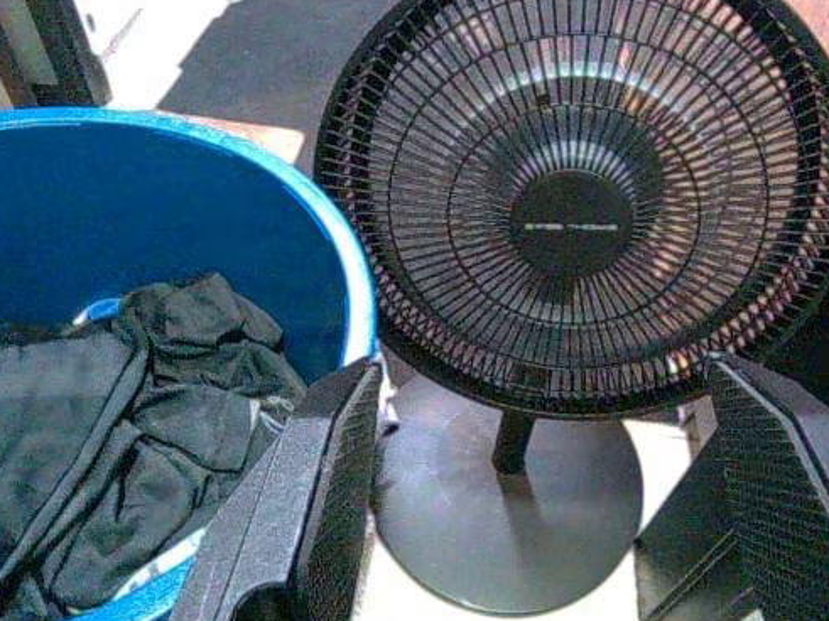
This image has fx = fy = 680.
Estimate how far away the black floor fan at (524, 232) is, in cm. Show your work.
True span ≈ 31.4 cm
Edges: (335, 87), (700, 366)
Span in the image = √((700 − 335)² + (366 − 87)²) = 459 px
Distance = focal length × true span ÷ span in the image = 680 × 31.4 ÷ 459 = 46.5 cm
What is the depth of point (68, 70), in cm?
109.5
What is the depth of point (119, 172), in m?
0.408
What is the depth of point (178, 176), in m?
0.409
